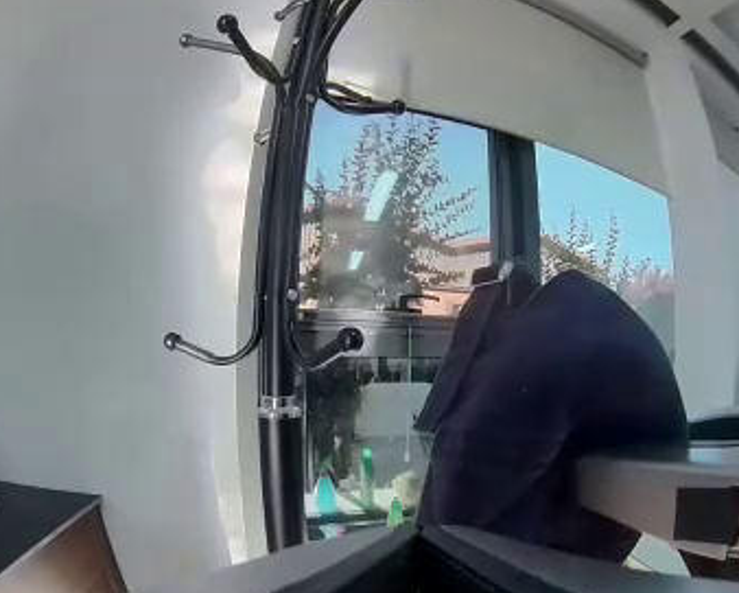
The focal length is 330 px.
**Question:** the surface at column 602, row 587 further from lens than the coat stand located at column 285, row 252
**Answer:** No

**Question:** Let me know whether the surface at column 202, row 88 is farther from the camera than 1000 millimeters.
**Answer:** No

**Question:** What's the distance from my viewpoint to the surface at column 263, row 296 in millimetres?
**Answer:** 354 millimeters

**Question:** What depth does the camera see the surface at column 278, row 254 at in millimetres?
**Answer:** 355 millimeters

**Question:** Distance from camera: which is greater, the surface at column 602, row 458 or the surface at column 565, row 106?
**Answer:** The surface at column 565, row 106

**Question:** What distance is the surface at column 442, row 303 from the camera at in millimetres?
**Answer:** 962 millimeters

